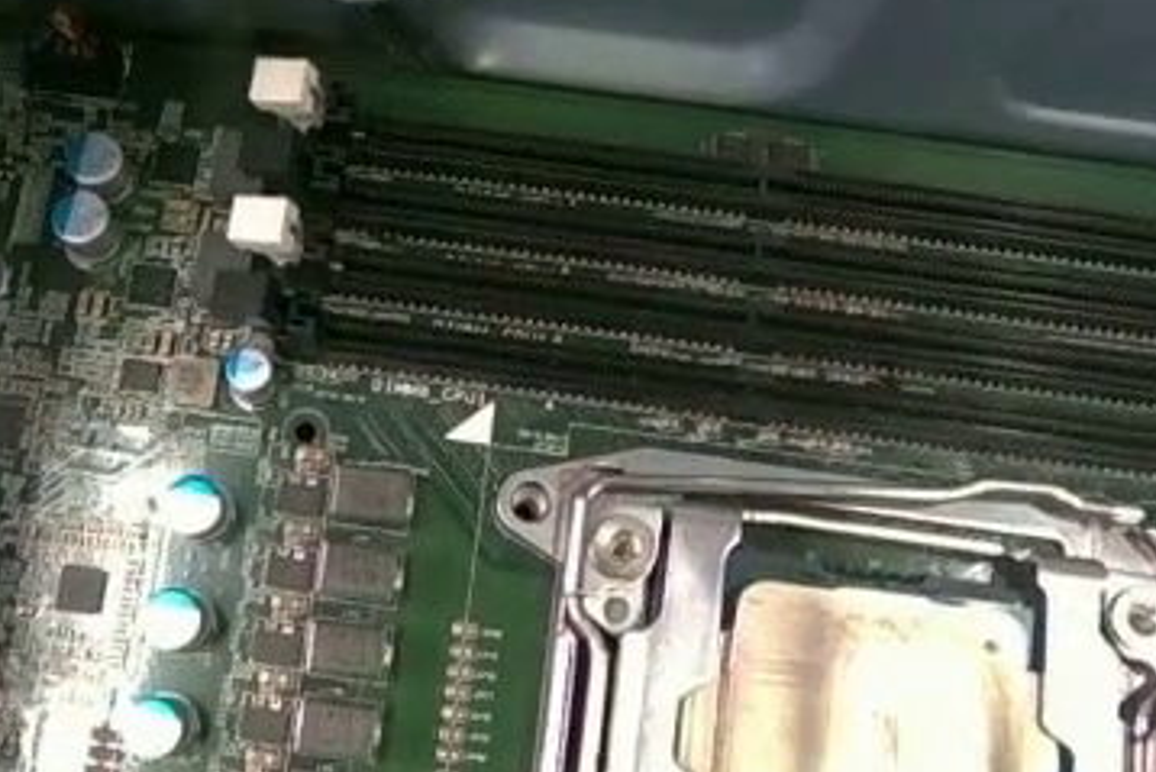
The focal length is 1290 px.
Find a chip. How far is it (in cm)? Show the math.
Position in the image: (372, 495)
Edges: (334, 493), (414, 500)
Size in pixels = sqrt((414 - 334)^2 + (500 - 493)^2) = 80 px
Real size: about 1.1 cm
Depth = focal length * real size / size in pixels = 1290 * 1.1 / 80 = 17.7 cm
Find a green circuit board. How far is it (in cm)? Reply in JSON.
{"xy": [40, 408], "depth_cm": 17.9}
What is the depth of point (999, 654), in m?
0.17
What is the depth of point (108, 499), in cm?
17.6
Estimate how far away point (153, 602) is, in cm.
16.5
